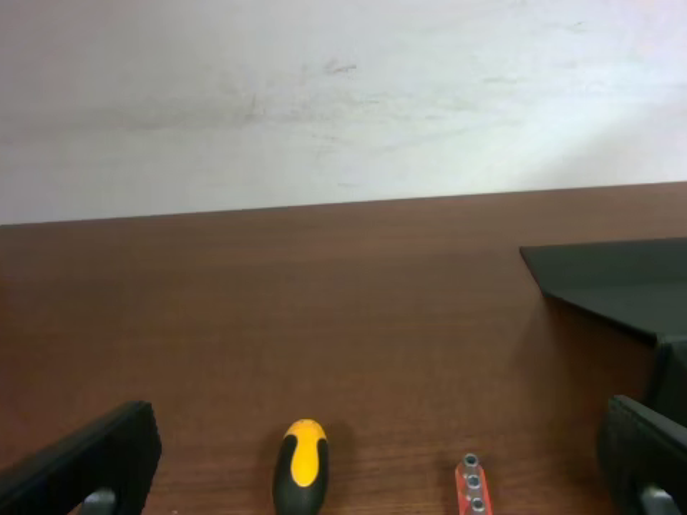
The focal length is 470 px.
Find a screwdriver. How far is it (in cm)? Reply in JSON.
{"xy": [301, 471], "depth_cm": 24.4}
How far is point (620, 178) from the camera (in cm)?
62.1
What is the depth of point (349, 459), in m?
0.283
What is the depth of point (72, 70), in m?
0.527
